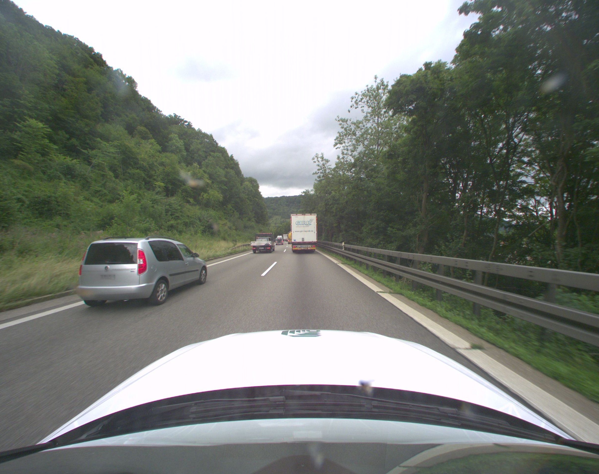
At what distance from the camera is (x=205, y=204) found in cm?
7424

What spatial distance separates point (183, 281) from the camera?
6.81 m

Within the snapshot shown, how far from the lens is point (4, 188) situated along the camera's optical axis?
18.5m

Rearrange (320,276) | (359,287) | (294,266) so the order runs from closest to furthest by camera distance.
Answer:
1. (359,287)
2. (320,276)
3. (294,266)

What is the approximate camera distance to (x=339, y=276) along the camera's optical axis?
962 centimetres

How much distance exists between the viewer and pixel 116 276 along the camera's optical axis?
4.22 metres

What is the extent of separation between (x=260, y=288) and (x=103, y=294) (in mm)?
4001

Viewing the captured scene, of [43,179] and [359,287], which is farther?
[43,179]

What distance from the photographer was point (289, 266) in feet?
42.7

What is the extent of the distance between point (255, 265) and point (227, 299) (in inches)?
305

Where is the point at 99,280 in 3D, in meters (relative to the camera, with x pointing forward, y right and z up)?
(4.16, -3.52, -0.75)

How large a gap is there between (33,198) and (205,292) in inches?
1381

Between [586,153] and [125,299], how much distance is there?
1084 centimetres

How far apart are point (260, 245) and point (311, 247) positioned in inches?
207

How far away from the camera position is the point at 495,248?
13.1 metres

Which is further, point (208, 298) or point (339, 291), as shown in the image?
point (339, 291)

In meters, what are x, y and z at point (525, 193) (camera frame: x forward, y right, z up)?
(13.97, 13.12, 2.48)

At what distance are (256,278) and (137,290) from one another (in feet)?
15.1

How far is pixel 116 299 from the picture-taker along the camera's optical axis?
13.9 ft

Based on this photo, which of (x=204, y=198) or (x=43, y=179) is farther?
(x=204, y=198)

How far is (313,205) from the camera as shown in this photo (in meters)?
69.2

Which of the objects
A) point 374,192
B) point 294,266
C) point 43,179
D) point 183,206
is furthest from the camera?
point 183,206

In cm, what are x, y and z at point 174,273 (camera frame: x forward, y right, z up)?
(630, -332, -95)
